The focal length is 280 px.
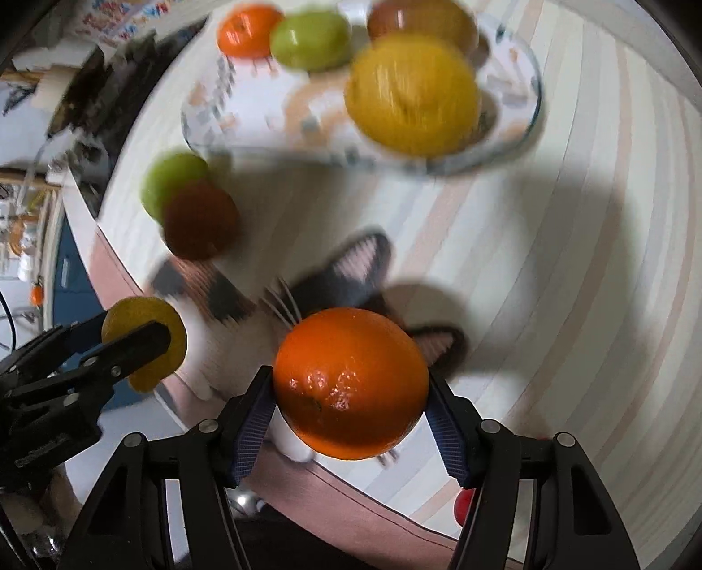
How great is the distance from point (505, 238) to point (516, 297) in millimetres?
32

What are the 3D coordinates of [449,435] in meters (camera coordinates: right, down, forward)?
(0.032, 0.048, 0.076)

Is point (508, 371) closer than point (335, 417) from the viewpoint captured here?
No

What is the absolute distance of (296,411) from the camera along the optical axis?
0.300 feet

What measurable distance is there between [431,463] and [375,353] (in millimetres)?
103

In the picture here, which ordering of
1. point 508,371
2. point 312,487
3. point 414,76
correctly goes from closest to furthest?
1. point 414,76
2. point 508,371
3. point 312,487

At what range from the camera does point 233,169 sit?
0.19 metres

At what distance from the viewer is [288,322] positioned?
0.553 ft

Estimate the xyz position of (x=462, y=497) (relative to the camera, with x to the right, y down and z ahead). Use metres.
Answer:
(0.064, 0.120, 0.114)

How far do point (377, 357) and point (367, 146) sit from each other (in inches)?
4.45

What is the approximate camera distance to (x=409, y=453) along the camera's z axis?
140 millimetres

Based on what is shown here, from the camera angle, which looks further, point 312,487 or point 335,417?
point 312,487

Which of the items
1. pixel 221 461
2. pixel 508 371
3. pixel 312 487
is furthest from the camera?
pixel 312 487

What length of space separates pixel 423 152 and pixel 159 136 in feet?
1.05

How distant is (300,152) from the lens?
0.460 ft

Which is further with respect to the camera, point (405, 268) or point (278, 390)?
point (405, 268)

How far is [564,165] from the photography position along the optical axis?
0.12 m

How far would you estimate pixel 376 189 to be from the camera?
0.504 ft

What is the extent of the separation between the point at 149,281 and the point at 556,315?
330 mm

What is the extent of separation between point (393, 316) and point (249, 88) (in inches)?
8.72

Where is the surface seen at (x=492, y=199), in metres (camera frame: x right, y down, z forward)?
(0.077, -0.047, 0.132)

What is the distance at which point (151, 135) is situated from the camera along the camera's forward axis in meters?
0.25

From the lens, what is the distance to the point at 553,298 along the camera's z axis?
0.392ft
